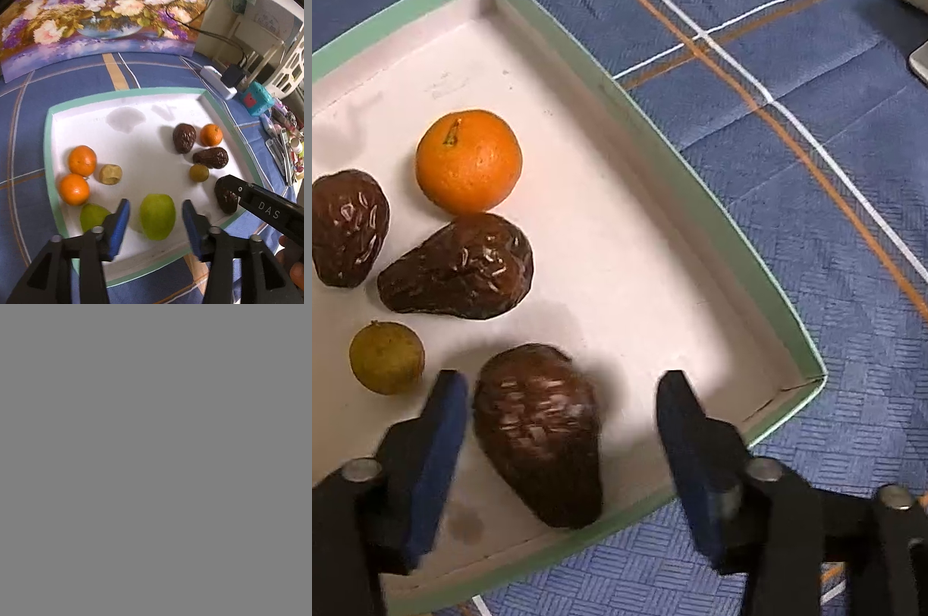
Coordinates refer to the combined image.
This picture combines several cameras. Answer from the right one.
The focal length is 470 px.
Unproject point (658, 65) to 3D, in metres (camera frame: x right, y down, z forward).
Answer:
(0.020, -0.107, 0.188)

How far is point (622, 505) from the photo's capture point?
143 mm

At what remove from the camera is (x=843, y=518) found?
0.077m

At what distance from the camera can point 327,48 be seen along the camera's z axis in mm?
164

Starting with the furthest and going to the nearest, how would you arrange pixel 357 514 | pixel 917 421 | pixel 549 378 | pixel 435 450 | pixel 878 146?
pixel 878 146 > pixel 917 421 > pixel 549 378 > pixel 435 450 > pixel 357 514

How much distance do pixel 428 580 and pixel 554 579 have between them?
46mm

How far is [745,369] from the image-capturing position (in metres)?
0.154

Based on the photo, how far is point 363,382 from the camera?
0.137 meters

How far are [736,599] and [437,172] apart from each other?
17.9 centimetres

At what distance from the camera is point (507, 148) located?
0.149 meters

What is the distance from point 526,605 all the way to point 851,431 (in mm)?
127

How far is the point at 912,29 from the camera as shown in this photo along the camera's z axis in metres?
0.198

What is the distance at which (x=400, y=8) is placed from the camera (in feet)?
0.559

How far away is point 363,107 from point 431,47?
1.85 inches

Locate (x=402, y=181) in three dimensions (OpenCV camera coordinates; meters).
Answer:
(-0.091, -0.052, 0.175)

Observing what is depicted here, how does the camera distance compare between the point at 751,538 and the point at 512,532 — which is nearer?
the point at 751,538

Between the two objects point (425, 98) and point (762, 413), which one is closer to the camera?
point (762, 413)
